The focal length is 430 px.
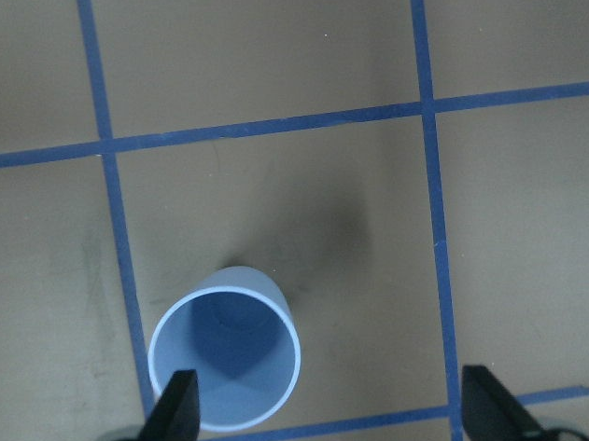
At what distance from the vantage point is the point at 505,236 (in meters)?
0.329

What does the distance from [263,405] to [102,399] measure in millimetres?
164

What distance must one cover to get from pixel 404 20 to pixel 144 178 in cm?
21.8

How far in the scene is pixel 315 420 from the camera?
34.0 cm

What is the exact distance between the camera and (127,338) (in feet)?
1.073

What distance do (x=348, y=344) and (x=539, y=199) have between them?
183mm

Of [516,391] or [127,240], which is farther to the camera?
[516,391]

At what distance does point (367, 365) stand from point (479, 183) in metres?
0.163

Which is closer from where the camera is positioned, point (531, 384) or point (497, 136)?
point (497, 136)

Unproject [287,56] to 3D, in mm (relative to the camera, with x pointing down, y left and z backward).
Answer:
(-117, 5, -308)

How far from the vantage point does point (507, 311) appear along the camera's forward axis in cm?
33.6

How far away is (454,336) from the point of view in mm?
337

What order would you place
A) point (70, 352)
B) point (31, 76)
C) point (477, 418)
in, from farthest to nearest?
1. point (70, 352)
2. point (31, 76)
3. point (477, 418)

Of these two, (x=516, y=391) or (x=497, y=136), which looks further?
(x=516, y=391)

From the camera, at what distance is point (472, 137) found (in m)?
0.320

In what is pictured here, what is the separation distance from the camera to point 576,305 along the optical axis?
33.8 centimetres

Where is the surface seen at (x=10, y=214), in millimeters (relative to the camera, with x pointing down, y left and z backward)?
(-4, 205, -313)

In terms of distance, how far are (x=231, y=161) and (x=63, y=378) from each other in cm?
20.8

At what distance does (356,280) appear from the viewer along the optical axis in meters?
0.329

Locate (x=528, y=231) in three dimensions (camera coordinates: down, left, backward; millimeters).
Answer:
(9, -178, -330)

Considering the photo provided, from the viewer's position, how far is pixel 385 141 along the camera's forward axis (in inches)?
12.52

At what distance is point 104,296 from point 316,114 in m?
0.207

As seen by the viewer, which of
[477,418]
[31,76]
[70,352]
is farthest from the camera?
[70,352]
